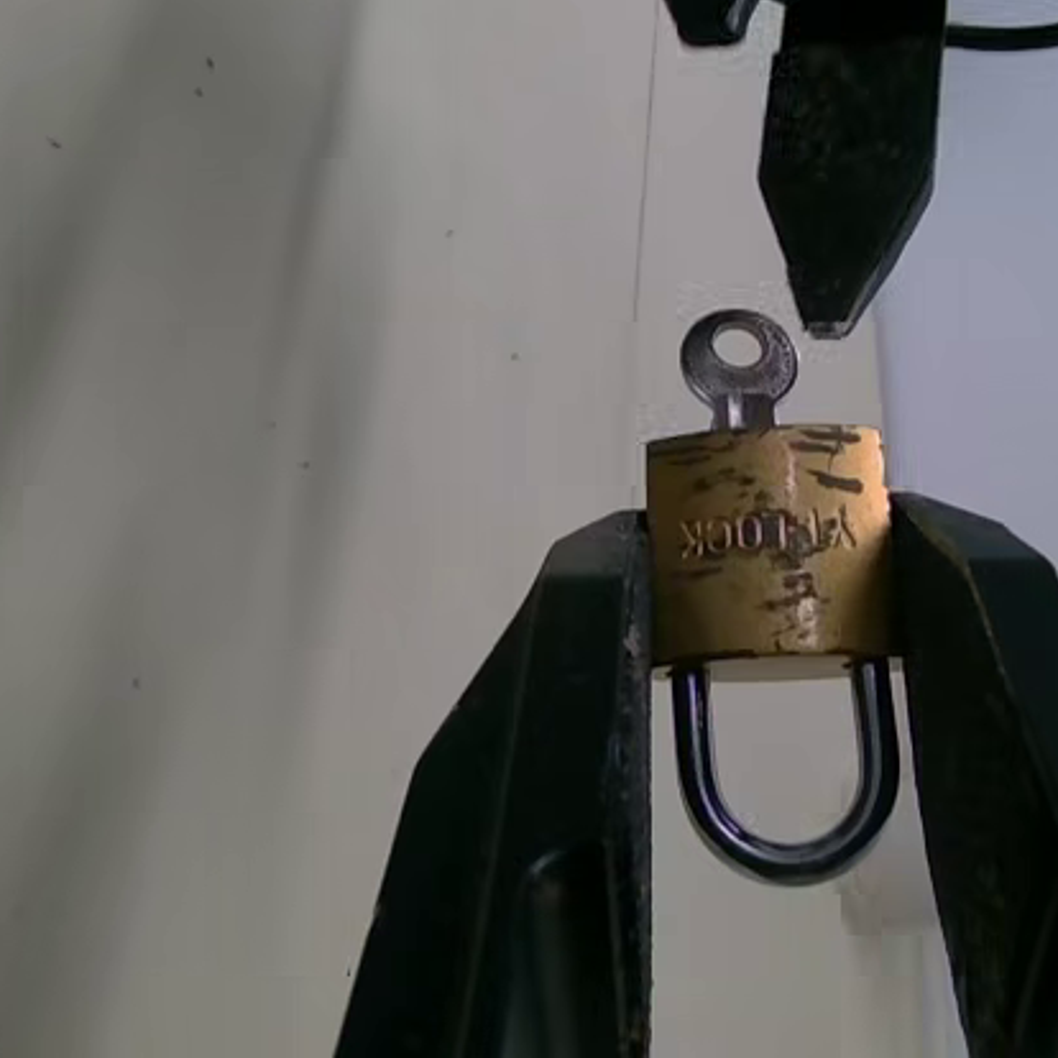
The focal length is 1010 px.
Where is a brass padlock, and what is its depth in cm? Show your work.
Pixel: (765, 509)
Edges: (759, 314), (782, 883)
Size in pixels = √((782 - 759)² + (883 - 314)²) = 569 px
True size ≈ 5.7 cm
Distance from the camera = focal length × true size / size in pixels = 1010 × 5.7 / 569 = 10.1 cm
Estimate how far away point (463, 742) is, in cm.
6.8
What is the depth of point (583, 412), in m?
0.317
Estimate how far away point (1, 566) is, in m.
0.166
